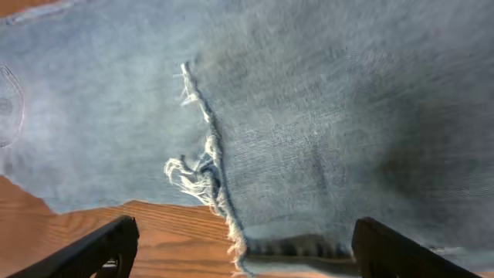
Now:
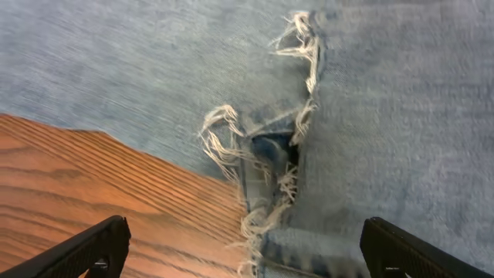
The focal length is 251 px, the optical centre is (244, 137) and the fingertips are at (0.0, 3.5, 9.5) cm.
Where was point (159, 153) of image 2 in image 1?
[166, 201]
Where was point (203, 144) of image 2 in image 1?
[178, 186]
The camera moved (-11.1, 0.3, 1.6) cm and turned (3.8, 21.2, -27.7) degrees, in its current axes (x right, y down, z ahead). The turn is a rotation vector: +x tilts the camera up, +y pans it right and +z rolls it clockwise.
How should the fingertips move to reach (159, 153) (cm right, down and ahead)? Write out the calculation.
In image 1: (166, 201)
Lens distortion: small
With the camera's turn undone = (166, 201) rotated by (-3.8, -21.2, 27.7) degrees = (12, 155)
Disparity in x = 12 - 159 = -147 px
Pixels from centre = 12 - 244 = -232 px
Depth = (focal length × move right - pixels from centre × move ahead) / disparity = (251 × (-11.1) - (-232) × 1.6) / (-147) = (-2786.1 - (-371.2)) / (-147) = -2414.9 / (-147) = 16.4 cm
Right of the camera = (x - centre x) × depth / focal length = (159 - 244) × 16.4 / 251 = -5.6 cm
Down from the camera = (y - centre y) × depth / focal length = (153 - 137) × 16.4 / 251 = 1.0 cm
From the fingertips = (right, down, depth) - fingertips = (-5.6, 1.0, 16.4) - (0.0, 3.5, 9.5) = (-5.6, -2.5, 6.9) cm
Between the fingers? no
